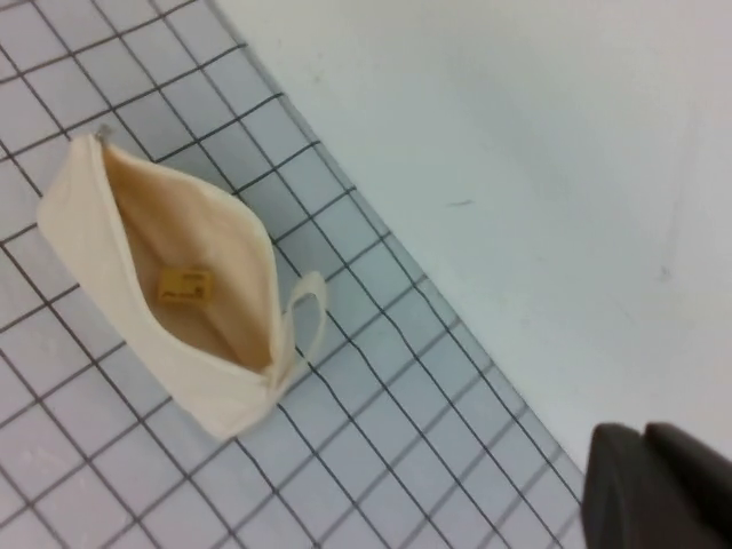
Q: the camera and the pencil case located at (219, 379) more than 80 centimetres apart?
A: no
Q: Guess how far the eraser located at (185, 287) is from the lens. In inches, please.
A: approx. 18.4 inches
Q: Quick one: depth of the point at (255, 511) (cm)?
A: approx. 47.4 centimetres
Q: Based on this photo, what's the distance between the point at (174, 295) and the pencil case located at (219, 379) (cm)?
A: approx. 10.3 centimetres
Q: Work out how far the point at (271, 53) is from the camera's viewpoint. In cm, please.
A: approx. 55.7 centimetres
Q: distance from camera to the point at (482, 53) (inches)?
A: approx. 16.2 inches
